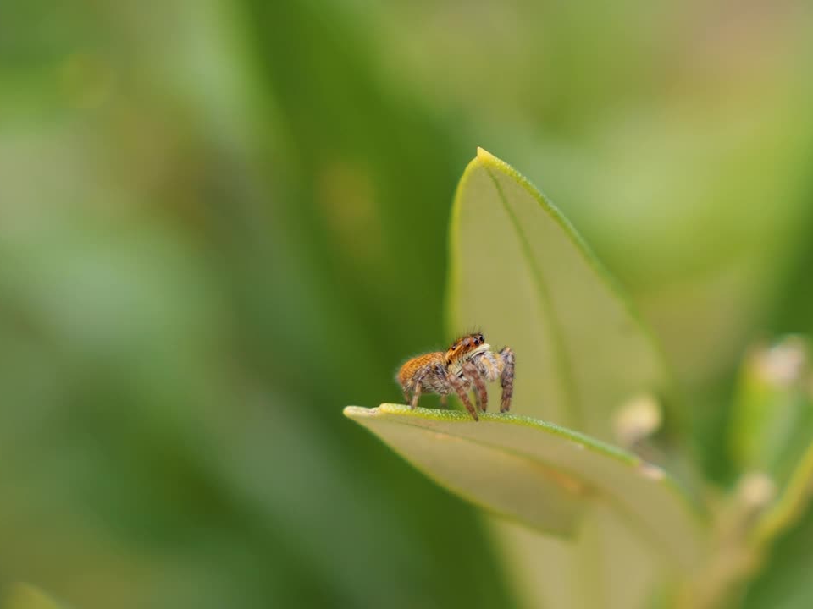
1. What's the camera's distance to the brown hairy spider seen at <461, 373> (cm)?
8.4
